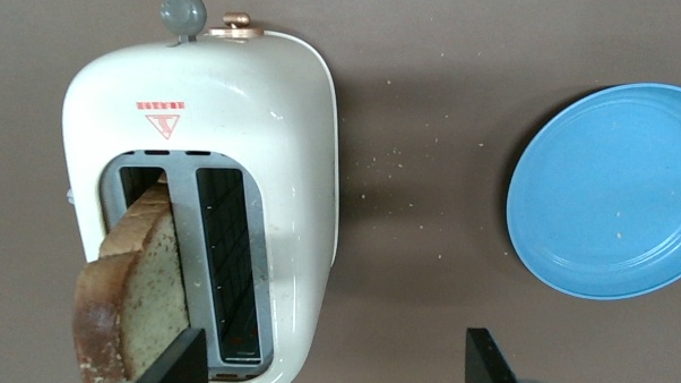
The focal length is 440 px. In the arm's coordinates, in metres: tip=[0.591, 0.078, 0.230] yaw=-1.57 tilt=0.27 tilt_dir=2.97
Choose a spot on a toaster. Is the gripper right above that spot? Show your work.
Toaster: pixel (224, 110)
Spot straight below the gripper: (365, 147)
Gap right in the image ≈ -0.062 m
Gap up in the image ≈ 0.070 m
Image right, in the arm's axes = (cos(yaw), sin(yaw)) = (cos(-1.57), sin(-1.57)) = (0.001, -1.000)
Image up, in the arm's axes = (-sin(yaw), cos(yaw)) = (1.000, 0.001)
Move = gap right × image right + gap up × image up = -0.062 × (0.001, -1.000) + 0.070 × (1.000, 0.001) = (0.070, 0.062) m
New position = tip + move = (0.591, 0.078) + (0.070, 0.062) = (0.661, 0.140) m
Distance to move = √(0.070² + 0.062²) = 0.094 m
Lined up (within 0.02 m)? 0.094 ≥ 0.02, so no
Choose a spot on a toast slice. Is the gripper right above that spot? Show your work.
Toast slice: pixel (129, 313)
Spot straight below the gripper: (365, 147)
Gap right in the image ≈ -0.097 m
Gap up in the image ≈ -0.010 m
Image right, in the arm's axes = (cos(yaw), sin(yaw)) = (cos(-1.57), sin(-1.57)) = (0.001, -1.000)
Image up, in the arm's axes = (-sin(yaw), cos(yaw)) = (1.000, 0.001)
Move = gap right × image right + gap up × image up = -0.097 × (0.001, -1.000) + (-0.010) × (1.000, 0.001) = (-0.010, 0.097) m
New position = tip + move = (0.591, 0.078) + (-0.010, 0.097) = (0.581, 0.175) m
Distance to move = √((-0.010)² + 0.097²) = 0.098 m
Lined up (within 0.02 m)? 0.098 ≥ 0.02, so no
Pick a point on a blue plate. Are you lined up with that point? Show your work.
Blue plate: pixel (617, 189)
Spot straight below the gripper: (365, 147)
Gap right in the image ≈ 0.224 m
Gap up in the image ≈ -0.040 m
Image right, in the arm's axes = (cos(yaw), sin(yaw)) = (cos(-1.57), sin(-1.57)) = (0.001, -1.000)
Image up, in the arm's axes = (-sin(yaw), cos(yaw)) = (1.000, 0.001)
Move = gap right × image right + gap up × image up = 0.224 × (0.001, -1.000) + (-0.040) × (1.000, 0.001) = (-0.040, -0.224) m
New position = tip + move = (0.591, 0.078) + (-0.040, -0.224) = (0.551, -0.146) m
Distance to move = √((-0.040)² + (-0.224)²) = 0.228 m
Lined up (within 0.02 m)? 0.228 ≥ 0.02, so no
